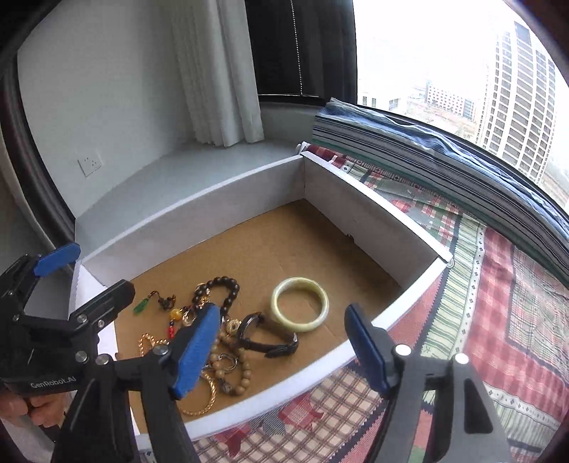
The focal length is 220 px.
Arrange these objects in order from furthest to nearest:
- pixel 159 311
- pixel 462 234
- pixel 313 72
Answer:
1. pixel 313 72
2. pixel 462 234
3. pixel 159 311

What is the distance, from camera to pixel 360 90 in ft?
1.767

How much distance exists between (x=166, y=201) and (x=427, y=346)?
0.653m

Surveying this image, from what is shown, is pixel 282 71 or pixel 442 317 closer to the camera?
pixel 442 317

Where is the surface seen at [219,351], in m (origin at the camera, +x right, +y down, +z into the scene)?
(-0.081, 0.138, 0.256)

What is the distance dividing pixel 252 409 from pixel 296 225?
1.031 feet

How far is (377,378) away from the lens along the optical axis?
68mm

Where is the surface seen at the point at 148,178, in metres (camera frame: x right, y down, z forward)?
(-0.485, -0.248, 0.664)

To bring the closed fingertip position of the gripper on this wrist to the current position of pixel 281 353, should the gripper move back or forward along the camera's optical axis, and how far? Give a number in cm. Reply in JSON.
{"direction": "forward", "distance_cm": 10.5}

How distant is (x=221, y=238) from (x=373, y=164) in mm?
413

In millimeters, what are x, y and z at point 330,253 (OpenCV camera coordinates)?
(79, 12, 349)

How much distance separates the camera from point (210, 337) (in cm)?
9.8

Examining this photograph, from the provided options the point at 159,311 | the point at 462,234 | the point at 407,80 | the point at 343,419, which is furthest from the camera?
the point at 407,80

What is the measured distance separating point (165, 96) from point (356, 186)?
867mm

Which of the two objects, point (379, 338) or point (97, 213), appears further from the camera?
point (97, 213)

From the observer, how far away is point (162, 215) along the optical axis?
30.8 cm

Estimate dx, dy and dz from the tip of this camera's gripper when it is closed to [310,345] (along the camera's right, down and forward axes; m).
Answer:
(0.036, 0.089, 0.125)

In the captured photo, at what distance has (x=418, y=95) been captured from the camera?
16.56 inches

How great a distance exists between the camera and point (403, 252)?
0.263 m

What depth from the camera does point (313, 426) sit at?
0.186 m

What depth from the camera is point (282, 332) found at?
0.877 ft

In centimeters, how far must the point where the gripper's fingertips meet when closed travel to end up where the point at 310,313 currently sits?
16.9

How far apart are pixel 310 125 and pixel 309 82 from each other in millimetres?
209

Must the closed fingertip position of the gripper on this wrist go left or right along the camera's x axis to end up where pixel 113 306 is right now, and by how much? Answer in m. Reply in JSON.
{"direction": "left", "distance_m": 0.104}

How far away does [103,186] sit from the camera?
65.1 centimetres

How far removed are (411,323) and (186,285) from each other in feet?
1.147

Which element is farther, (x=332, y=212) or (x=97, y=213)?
(x=97, y=213)
